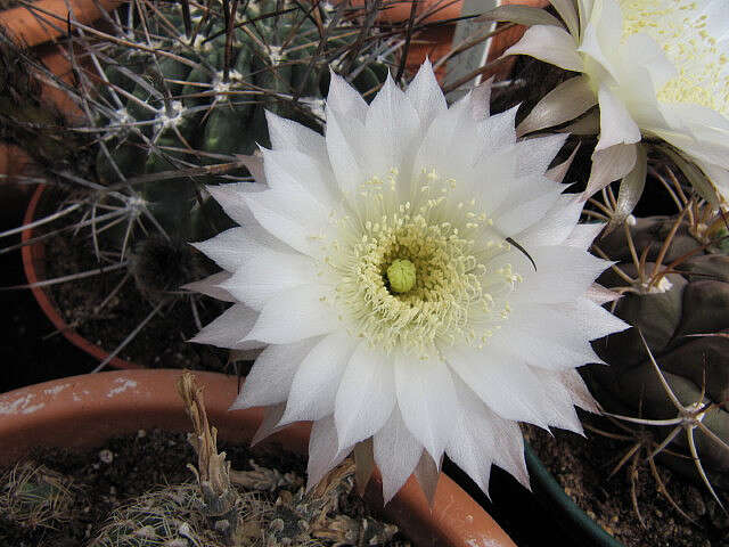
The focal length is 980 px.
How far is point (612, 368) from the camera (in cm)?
25.3
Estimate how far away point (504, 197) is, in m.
0.207
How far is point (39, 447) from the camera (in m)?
0.248
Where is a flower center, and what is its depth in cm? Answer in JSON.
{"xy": [418, 270], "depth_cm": 24.2}
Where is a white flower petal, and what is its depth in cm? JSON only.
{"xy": [484, 440], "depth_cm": 20.4}
